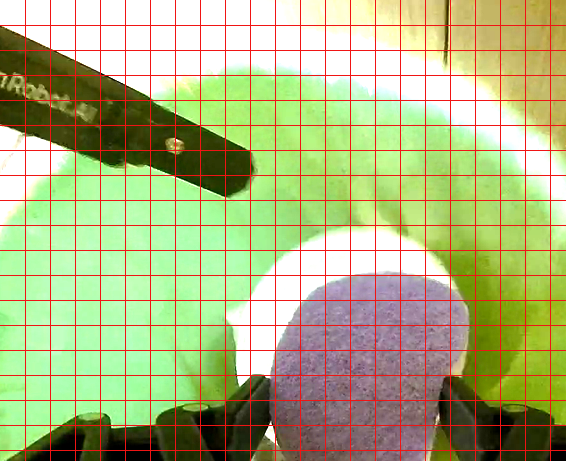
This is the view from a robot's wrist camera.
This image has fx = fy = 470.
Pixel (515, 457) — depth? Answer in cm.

6.6

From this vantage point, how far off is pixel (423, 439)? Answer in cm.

11.0

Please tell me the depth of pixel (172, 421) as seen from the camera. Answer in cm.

8.8

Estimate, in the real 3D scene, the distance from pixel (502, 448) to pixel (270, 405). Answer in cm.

6.7

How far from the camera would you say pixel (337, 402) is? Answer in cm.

11.5

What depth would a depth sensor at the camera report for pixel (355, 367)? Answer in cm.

11.8

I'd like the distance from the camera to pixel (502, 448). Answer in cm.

7.0

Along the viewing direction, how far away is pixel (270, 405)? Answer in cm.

12.1

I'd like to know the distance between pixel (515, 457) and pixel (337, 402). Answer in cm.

5.6

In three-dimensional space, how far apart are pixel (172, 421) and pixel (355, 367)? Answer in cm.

5.1

